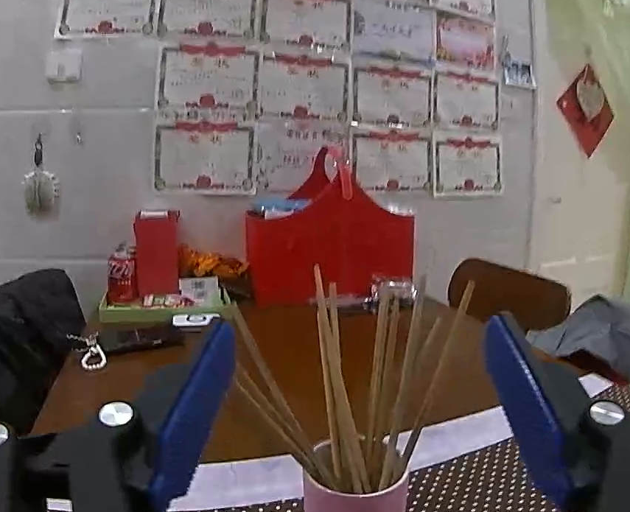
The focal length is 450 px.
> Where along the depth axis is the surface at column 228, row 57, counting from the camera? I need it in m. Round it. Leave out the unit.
1.09
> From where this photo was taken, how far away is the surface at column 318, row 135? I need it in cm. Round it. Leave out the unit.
120
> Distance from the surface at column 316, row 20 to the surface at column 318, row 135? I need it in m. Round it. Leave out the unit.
0.33
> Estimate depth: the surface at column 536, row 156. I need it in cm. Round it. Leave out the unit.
144
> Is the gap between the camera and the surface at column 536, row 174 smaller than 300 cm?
yes
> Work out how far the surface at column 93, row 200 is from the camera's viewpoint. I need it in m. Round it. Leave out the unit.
1.06
